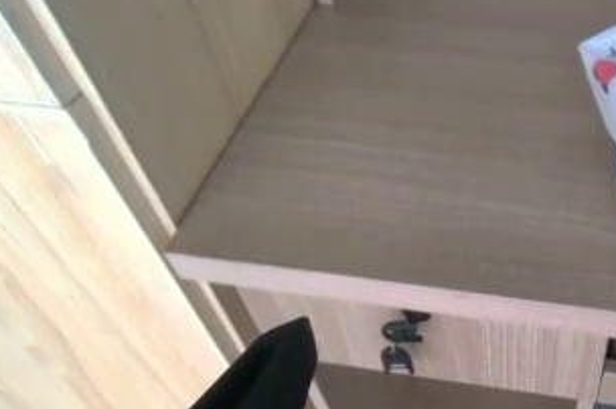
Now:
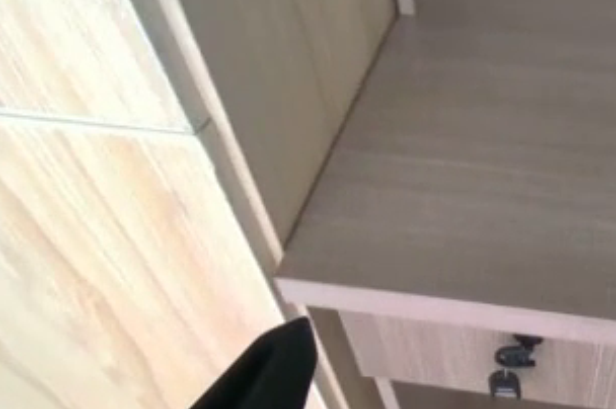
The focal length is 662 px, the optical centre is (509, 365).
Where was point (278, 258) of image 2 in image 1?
[171, 233]
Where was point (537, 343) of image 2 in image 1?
[425, 318]
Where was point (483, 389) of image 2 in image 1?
[379, 366]
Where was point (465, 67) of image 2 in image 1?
[374, 55]
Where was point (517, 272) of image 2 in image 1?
[399, 248]
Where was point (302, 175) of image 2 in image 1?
[199, 155]
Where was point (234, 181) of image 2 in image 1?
[114, 156]
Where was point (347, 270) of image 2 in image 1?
[235, 245]
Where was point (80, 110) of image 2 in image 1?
out of view
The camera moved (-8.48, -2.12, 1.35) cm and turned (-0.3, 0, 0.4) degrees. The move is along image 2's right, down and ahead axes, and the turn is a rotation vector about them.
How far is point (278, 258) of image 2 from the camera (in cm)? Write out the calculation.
Match in image 1: (171, 233)
Lens distortion: small
With the camera's turn undone = (171, 233) rotated by (0.3, 0, -0.4) degrees = (170, 232)
Disparity in x = 170 − 278 = -108 px
Pixels from centre = 170 − 509 = -339 px
Depth = (focal length × move right − pixels from centre × move ahead) ÷ disparity = (662 × (-8.48) − (-339) × 1.35) ÷ (-108) = (-5613.76 − (-457.65)) ÷ (-108) = -5156.11 ÷ (-108) = 47.7 cm
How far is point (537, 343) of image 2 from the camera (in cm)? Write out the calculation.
Match in image 1: (425, 318)
Lens distortion: small
With the camera's turn undone = (425, 318) rotated by (0.3, 0, -0.4) degrees = (425, 315)
Disparity in x = 425 − 537 = -112 px
Pixels from centre = 425 − 509 = -84 px
Depth = (focal length × move right − pixels from centre × move ahead) ÷ disparity = (662 × (-8.48) − (-84) × 1.35) ÷ (-112) = (-5613.76 − (-113.4)) ÷ (-112) = -5500.36 ÷ (-112) = 49.1 cm
